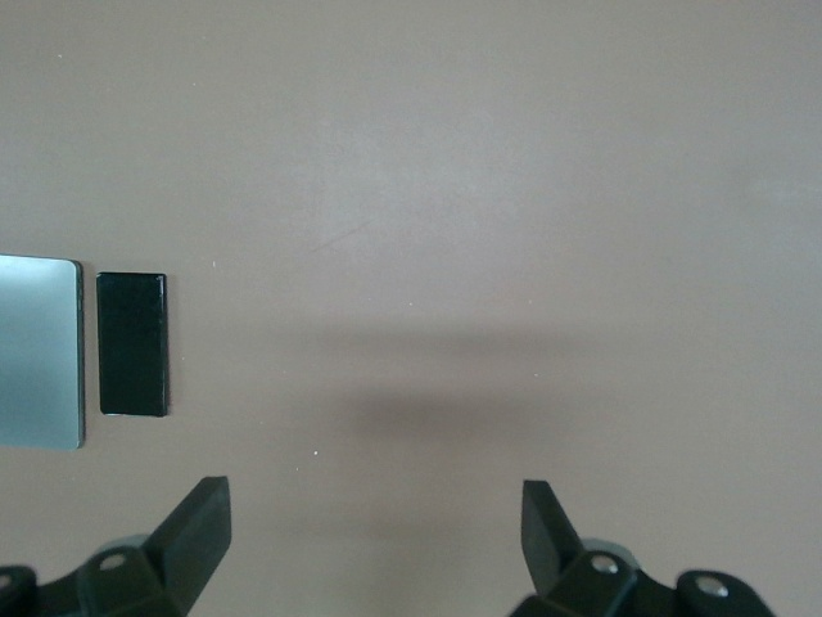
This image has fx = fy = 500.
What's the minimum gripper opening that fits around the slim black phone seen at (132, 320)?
~7.4 centimeters

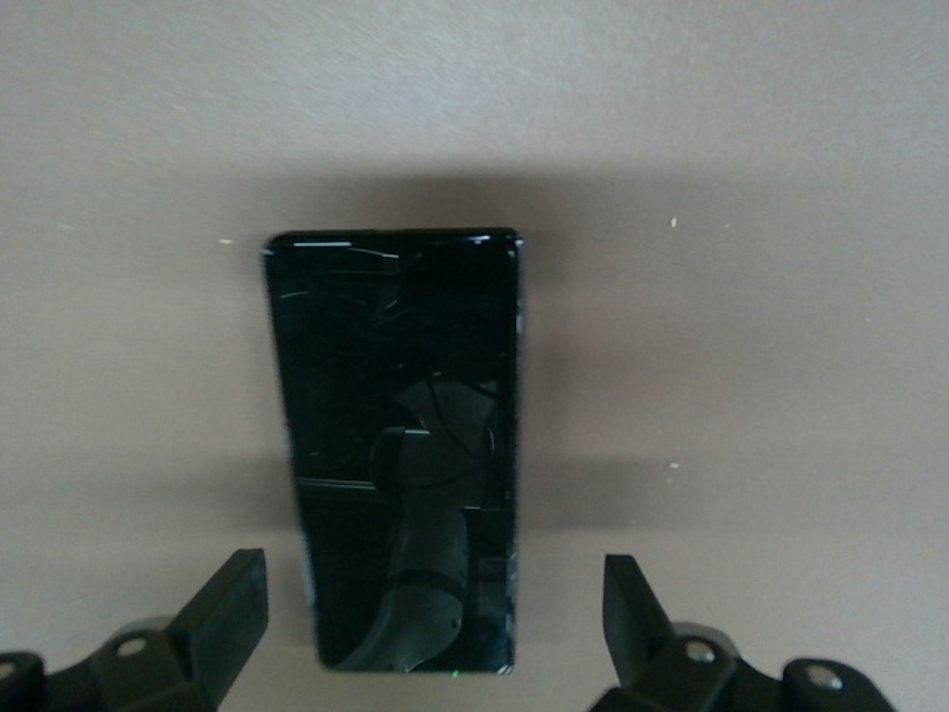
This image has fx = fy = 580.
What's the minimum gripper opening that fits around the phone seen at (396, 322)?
~6.9 centimeters

